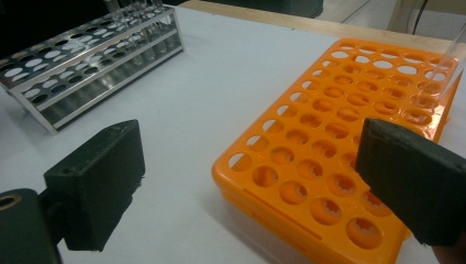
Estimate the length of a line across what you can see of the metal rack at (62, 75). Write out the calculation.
Real size ≈ 24.0 cm
Edge pixels: (18, 101), (179, 31)
Size in pixels = √((179 - 18)² + (101 - 31)²) = 176 px
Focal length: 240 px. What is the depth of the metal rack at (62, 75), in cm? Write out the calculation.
Depth = focal length · real size / size in pixels = 240 · 24.0 / 176 = 32.7 cm
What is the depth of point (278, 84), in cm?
32.2
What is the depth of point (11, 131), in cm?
32.1
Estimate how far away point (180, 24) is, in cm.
50.9
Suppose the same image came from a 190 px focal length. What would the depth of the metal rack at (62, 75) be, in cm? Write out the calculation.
Depth = focal length · real size / size in pixels = 190 · 24.0 / 176 = 25.9 cm
